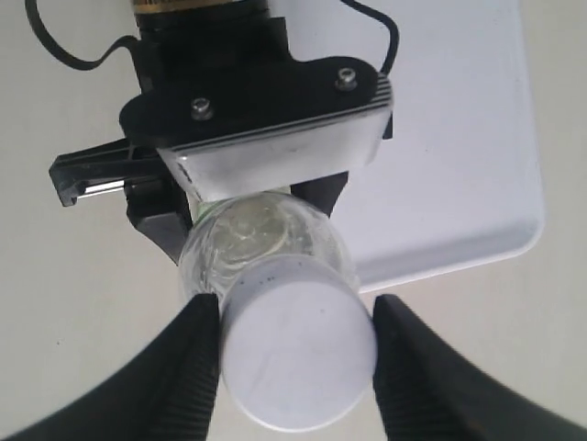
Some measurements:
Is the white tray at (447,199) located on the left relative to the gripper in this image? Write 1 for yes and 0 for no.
0

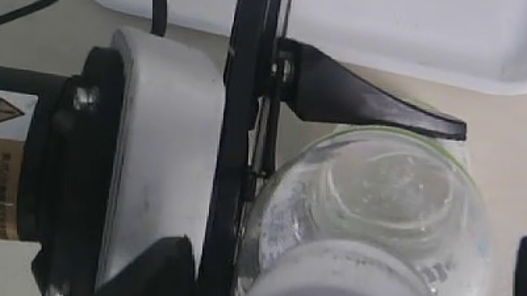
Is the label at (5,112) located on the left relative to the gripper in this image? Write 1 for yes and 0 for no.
1

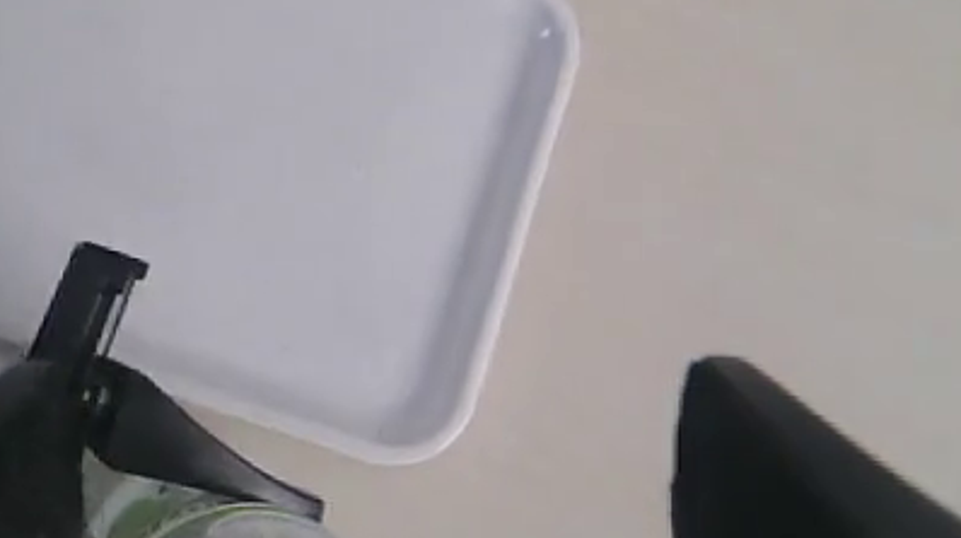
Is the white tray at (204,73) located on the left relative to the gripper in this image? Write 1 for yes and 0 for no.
1

